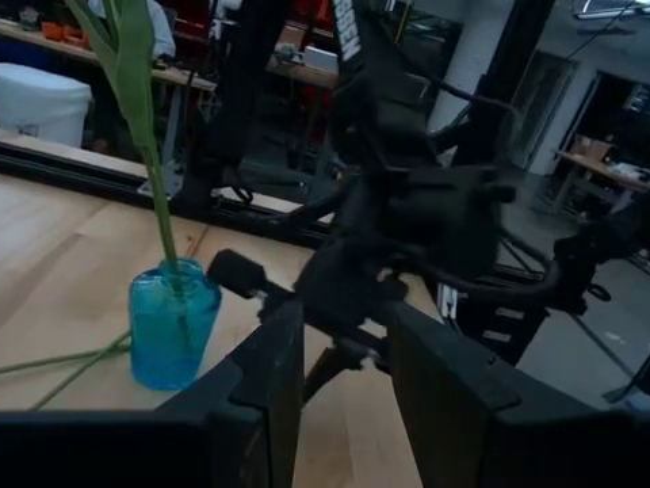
Please say if the blue vase is on the left or right of the tool.

Left.

If the hand keeps moving straight where it points, how far until the fingertips are level with the blue vase?

~18.2 centimetres.

